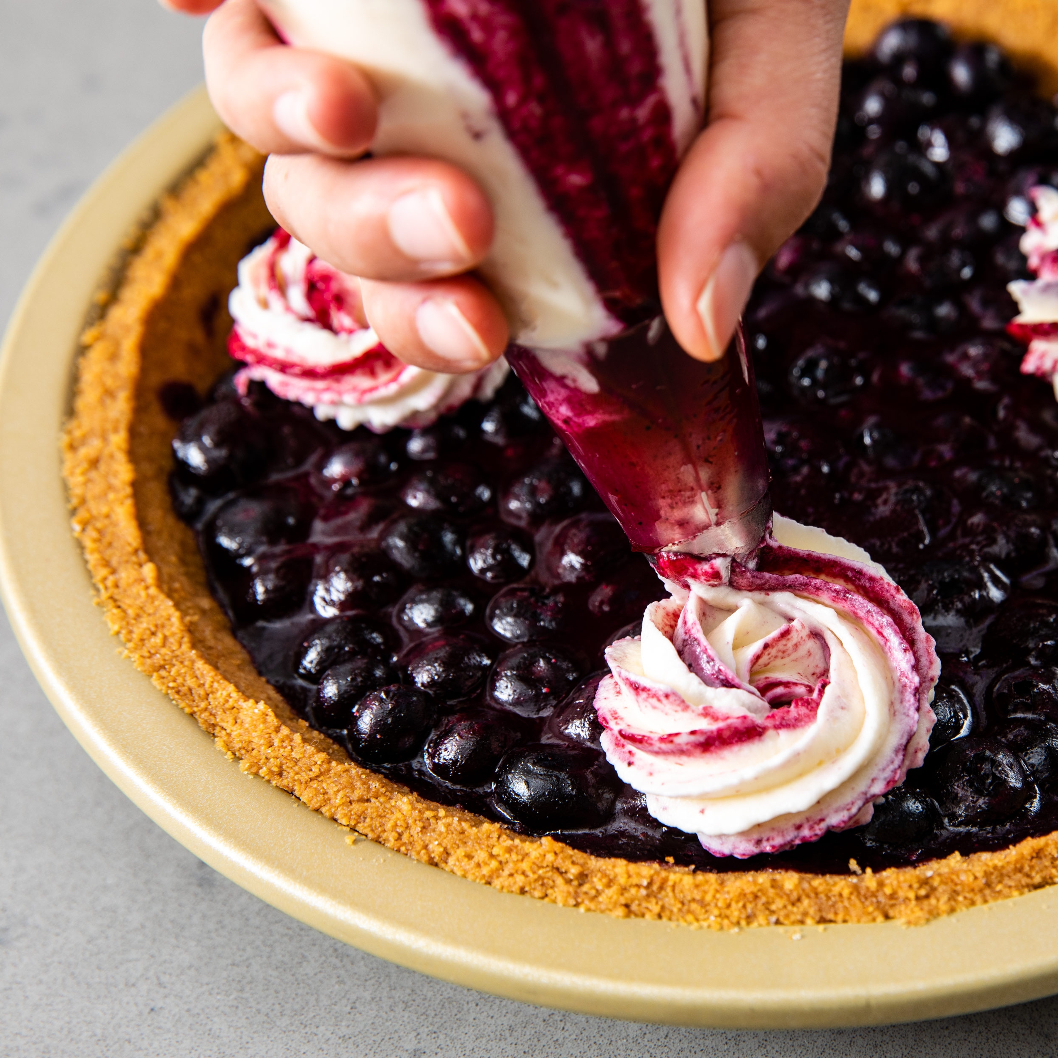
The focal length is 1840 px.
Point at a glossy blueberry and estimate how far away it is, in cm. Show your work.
Location: (555, 787)
Opposite edges: (493, 784), (617, 790)
Size in the image = √((617 - 493)² + (790 - 784)²) = 124 px
Real size ≈ 1.7 cm
Distance from the camera = focal length · real size / size in the image = 1840 · 1.7 / 124 = 25.2 cm
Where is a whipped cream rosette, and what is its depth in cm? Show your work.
Location: (769, 694)
Opposite edges: (626, 780), (912, 605)
Size in the image = √((912 - 626)² + (780 - 605)²) = 335 px
Real size ≈ 4.4 cm
Distance from the camera = focal length · real size / size in the image = 1840 · 4.4 / 335 = 24.2 cm
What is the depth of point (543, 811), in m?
0.247
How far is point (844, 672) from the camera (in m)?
0.241
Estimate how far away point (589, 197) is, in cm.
19.8
